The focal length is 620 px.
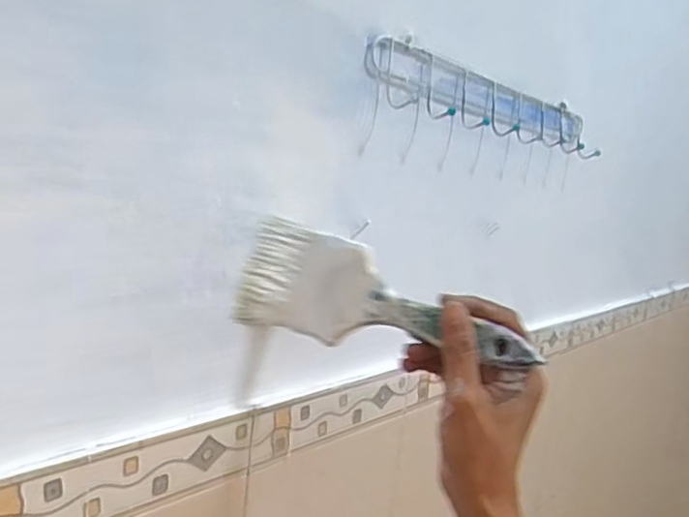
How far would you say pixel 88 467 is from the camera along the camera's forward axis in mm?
351

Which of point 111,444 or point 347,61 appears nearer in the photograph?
point 111,444

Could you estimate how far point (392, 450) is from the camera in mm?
596

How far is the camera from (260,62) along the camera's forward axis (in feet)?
1.34

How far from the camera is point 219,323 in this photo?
42.0 cm

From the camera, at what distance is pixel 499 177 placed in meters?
0.69

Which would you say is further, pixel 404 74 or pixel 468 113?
pixel 468 113

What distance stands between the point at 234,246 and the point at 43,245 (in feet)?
0.42

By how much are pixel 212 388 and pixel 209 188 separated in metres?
0.14

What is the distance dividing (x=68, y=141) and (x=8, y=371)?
0.12 metres

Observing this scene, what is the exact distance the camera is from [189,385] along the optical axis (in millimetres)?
405

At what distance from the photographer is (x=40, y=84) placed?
0.31m

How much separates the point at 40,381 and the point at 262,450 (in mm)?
179

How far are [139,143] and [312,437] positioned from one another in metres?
0.27

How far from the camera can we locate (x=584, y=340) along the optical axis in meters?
0.94

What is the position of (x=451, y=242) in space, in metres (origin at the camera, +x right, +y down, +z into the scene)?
(0.116, -0.017, 0.672)

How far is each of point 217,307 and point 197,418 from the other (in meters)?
0.07

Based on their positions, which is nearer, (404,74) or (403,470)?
(404,74)

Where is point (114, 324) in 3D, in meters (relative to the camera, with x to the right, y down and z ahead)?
(-0.135, 0.039, 0.361)

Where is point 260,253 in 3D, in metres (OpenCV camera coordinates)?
(-0.058, -0.004, 0.431)

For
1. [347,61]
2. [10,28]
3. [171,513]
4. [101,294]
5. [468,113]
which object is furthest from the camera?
[468,113]

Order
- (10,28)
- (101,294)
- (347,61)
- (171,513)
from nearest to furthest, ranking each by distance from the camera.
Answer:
(10,28)
(101,294)
(171,513)
(347,61)

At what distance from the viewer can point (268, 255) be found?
0.43 m
